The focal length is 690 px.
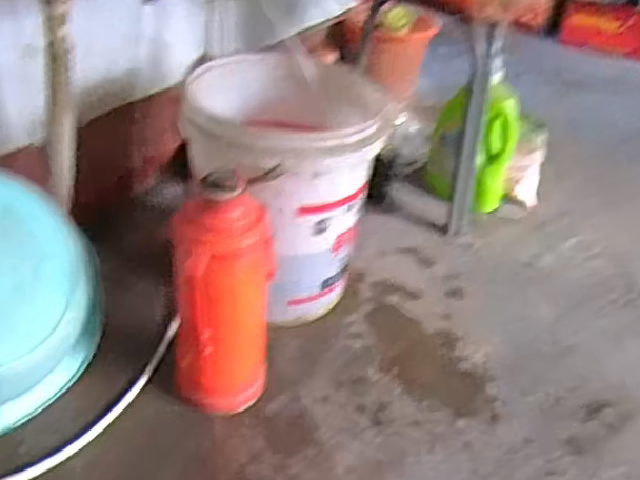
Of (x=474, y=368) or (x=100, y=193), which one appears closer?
(x=474, y=368)

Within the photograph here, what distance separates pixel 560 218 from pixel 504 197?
0.413ft

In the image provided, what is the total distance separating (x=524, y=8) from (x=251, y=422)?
82.8 cm

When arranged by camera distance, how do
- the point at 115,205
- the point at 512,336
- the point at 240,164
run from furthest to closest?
the point at 115,205
the point at 512,336
the point at 240,164

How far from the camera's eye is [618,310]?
4.085ft

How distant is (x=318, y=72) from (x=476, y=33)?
0.951ft

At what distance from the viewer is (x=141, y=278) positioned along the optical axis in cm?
138.2

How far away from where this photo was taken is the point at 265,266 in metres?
0.90

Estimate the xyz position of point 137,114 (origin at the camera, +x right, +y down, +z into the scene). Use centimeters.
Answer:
(-34.8, -23.9, 131.0)

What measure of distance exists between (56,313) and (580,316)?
34.56 inches

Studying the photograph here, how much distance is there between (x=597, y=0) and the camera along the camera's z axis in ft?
7.14

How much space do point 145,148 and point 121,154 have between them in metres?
0.06

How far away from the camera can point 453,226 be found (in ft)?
4.37

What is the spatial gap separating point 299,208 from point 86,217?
0.50m

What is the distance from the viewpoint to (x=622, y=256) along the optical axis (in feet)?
4.54

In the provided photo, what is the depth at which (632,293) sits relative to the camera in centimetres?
126.6

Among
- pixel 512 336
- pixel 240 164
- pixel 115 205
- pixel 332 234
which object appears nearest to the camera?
pixel 240 164

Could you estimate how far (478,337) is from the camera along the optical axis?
1.15 meters

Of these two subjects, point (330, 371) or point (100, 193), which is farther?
point (100, 193)

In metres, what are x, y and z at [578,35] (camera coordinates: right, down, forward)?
(0.831, -0.658, 2.232)

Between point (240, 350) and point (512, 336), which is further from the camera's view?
point (512, 336)

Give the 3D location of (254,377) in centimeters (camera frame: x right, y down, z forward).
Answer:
(-9.4, 19.6, 98.2)

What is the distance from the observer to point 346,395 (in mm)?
1015
